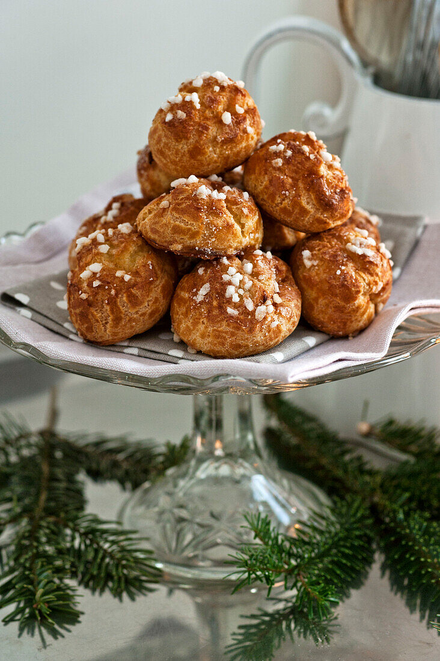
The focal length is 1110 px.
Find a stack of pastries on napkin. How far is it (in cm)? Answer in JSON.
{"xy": [229, 235], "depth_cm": 51.6}
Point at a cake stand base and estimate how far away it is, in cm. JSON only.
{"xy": [216, 496], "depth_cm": 62.1}
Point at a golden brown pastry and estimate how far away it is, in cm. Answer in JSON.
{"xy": [237, 305], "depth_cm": 51.6}
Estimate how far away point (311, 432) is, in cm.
71.2
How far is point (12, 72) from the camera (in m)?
0.784
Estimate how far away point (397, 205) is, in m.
0.688
